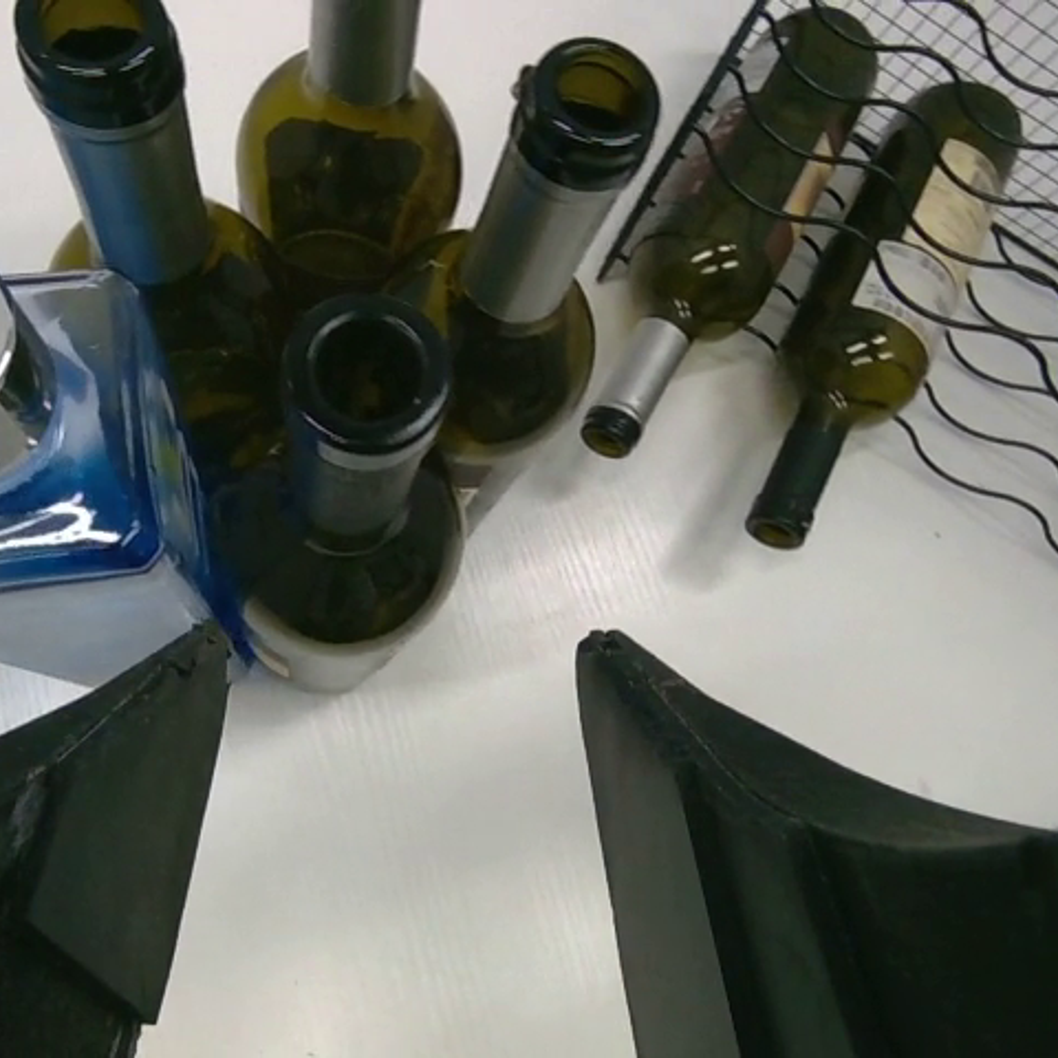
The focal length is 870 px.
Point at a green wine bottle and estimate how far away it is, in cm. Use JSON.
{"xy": [347, 142], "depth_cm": 24.7}
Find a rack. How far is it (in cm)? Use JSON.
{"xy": [1023, 417], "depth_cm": 52.3}
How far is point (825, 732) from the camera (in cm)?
45.6
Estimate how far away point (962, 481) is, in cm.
50.3
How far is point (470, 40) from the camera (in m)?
0.518
